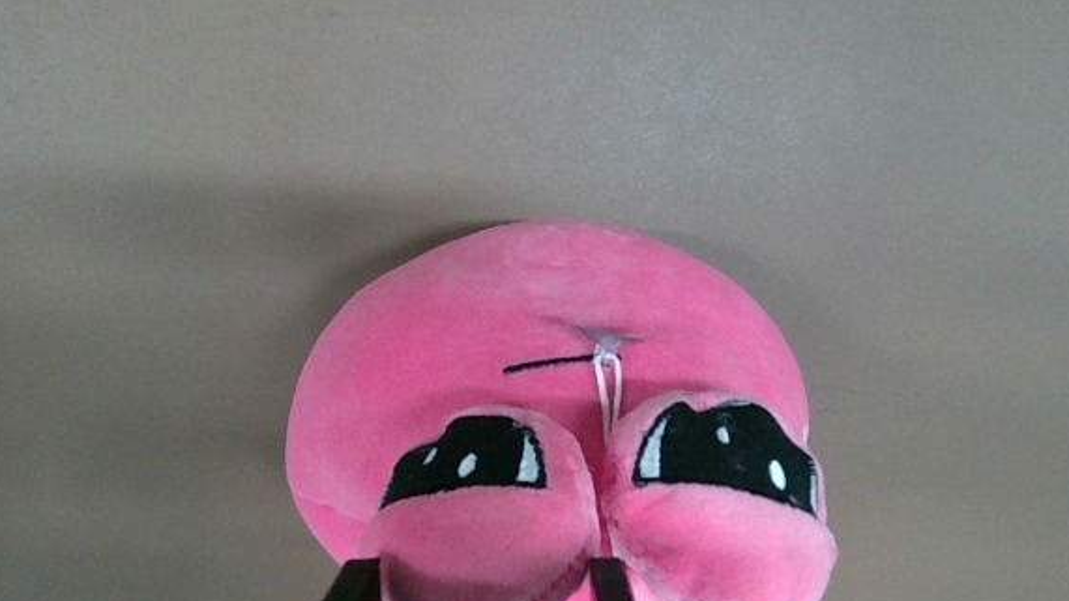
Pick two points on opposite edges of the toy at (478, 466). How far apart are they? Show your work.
Actual size ≈ 18.1 cm
Edge pixels: (301, 512), (802, 383)
Size in pixels = √((802 - 301)² + (512 - 383)²) = 517 px
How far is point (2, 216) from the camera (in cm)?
30.3
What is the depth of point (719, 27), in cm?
29.5
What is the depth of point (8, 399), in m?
0.322
